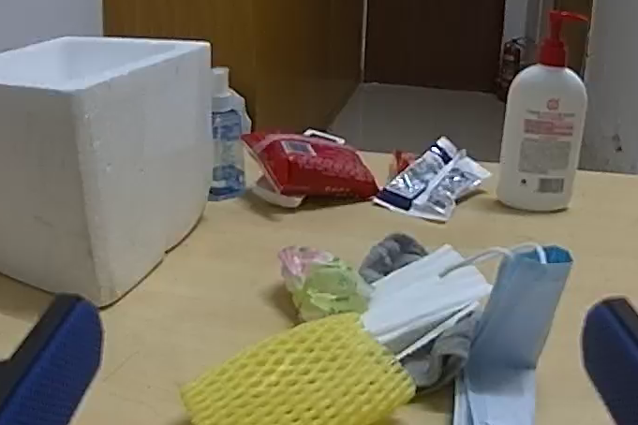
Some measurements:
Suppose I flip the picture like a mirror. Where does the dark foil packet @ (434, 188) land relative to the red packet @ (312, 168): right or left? Left
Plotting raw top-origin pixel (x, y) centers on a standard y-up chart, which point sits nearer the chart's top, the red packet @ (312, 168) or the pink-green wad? The pink-green wad
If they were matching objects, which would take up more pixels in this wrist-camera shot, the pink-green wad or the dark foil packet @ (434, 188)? The pink-green wad
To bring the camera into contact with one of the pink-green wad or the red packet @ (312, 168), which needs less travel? The pink-green wad
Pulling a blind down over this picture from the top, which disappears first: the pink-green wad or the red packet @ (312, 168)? The red packet
